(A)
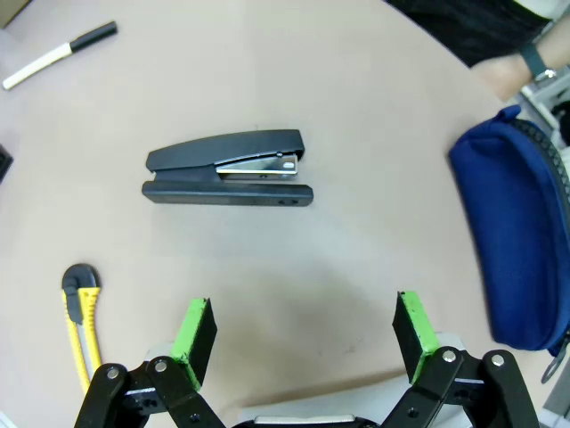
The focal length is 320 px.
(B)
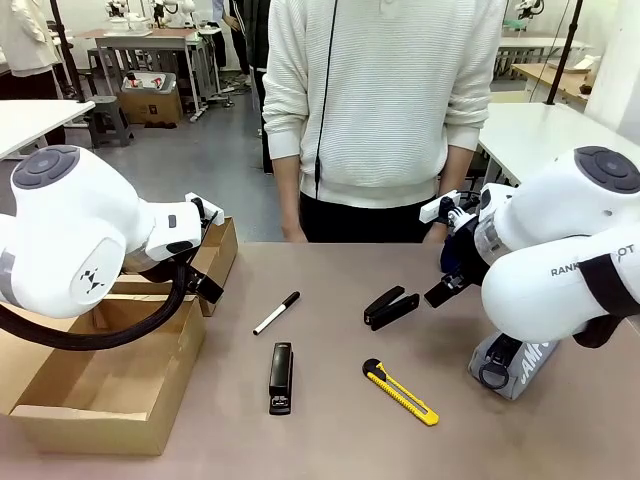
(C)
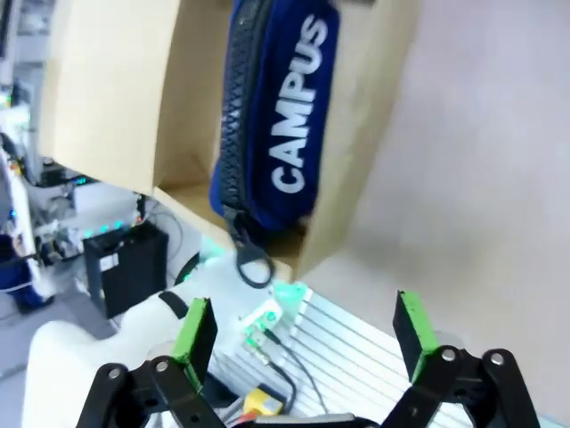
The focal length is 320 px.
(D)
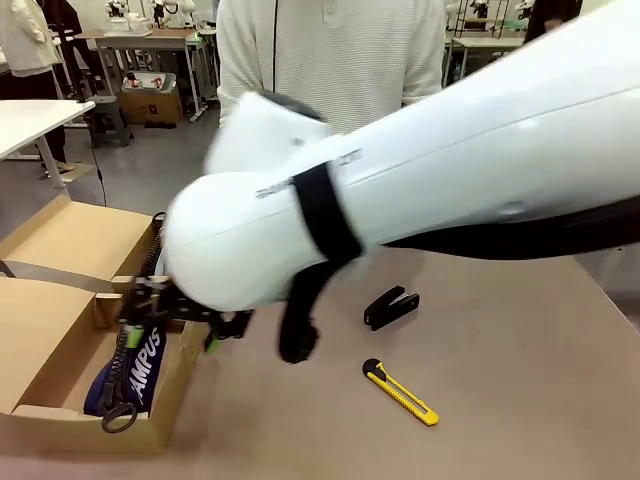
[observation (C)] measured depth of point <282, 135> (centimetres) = 26
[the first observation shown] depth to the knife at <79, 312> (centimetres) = 22
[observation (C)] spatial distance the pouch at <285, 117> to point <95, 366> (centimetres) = 32
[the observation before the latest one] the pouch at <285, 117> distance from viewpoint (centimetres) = 26
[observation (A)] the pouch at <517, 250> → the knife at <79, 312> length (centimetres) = 37
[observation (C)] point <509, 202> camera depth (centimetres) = 22
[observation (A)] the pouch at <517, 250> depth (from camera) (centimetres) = 23
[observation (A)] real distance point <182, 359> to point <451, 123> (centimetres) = 30
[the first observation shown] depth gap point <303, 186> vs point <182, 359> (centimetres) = 13
